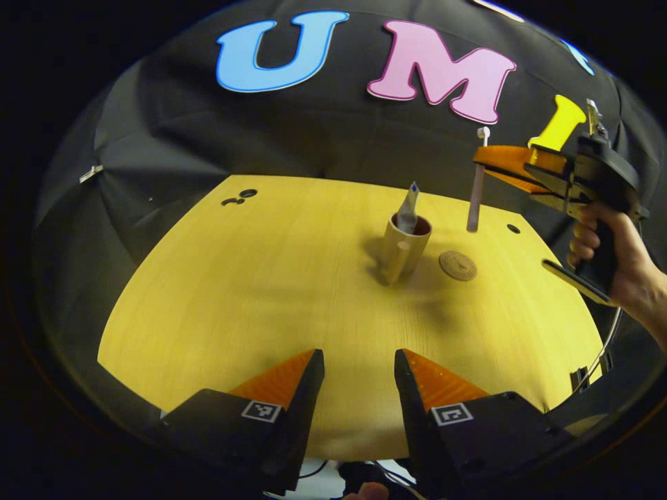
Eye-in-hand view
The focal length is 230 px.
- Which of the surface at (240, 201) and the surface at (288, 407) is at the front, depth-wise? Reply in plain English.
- The surface at (288, 407) is nearer.
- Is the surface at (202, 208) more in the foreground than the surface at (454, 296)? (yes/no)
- No
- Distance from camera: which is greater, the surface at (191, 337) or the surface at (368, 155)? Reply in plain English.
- The surface at (368, 155) is the more distant one.
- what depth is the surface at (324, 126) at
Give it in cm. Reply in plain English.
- Roughly 50.9 centimetres.
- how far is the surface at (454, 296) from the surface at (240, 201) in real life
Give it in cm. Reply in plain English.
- About 56.8 centimetres.
